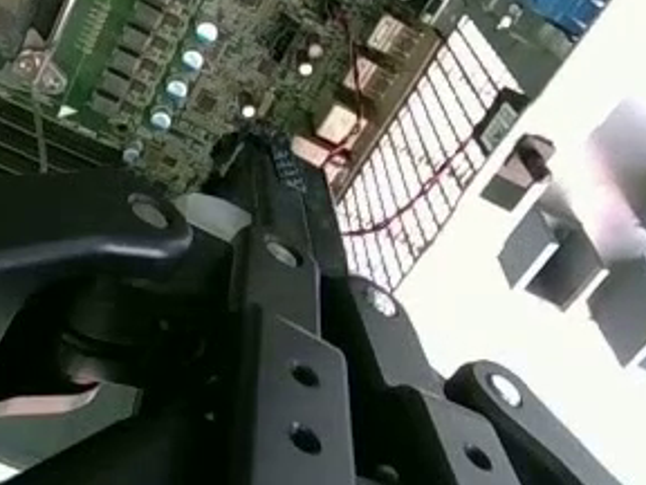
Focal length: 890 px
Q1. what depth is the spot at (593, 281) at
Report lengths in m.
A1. 0.389 m

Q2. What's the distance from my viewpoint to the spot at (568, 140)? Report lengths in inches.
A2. 8.4 in

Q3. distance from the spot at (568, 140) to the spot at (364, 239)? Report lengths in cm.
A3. 9.0 cm

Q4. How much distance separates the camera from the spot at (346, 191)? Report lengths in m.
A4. 0.342 m

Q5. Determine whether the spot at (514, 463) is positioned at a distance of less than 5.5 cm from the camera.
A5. no

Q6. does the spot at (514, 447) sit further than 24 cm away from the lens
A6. no

